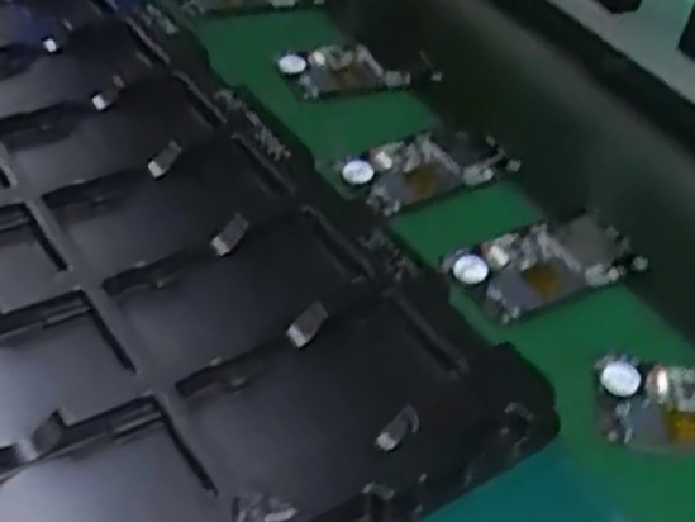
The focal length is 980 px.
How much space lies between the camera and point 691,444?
514 millimetres

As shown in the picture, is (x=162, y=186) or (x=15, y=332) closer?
(x=15, y=332)

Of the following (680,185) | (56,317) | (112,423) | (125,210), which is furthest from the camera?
(680,185)

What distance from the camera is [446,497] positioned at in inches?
18.25

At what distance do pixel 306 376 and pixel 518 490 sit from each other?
121 mm

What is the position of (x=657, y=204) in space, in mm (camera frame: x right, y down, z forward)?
(255, -46, 801)

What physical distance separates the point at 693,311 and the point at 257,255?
15.92 inches

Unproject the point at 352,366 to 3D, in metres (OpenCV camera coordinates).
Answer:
(0.003, 0.055, 0.506)

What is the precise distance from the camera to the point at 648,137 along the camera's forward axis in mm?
815

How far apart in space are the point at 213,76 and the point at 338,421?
31.5 cm

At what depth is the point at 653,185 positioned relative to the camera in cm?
80.6

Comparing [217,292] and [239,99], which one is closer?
[217,292]

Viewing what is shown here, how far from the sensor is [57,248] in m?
0.55

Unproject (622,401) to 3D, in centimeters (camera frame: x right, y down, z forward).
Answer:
(14.9, 7.6, 52.9)

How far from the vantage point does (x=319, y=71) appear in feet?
2.50

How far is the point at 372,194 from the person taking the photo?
64.8 cm

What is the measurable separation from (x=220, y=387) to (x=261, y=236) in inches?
4.70

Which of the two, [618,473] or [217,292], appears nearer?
[618,473]

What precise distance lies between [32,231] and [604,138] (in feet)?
1.60

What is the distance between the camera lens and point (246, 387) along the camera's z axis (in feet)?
1.63

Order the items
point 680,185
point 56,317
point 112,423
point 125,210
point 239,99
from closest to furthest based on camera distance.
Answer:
point 112,423 → point 56,317 → point 125,210 → point 239,99 → point 680,185

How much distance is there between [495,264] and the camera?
23.90 inches

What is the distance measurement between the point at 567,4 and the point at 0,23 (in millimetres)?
458
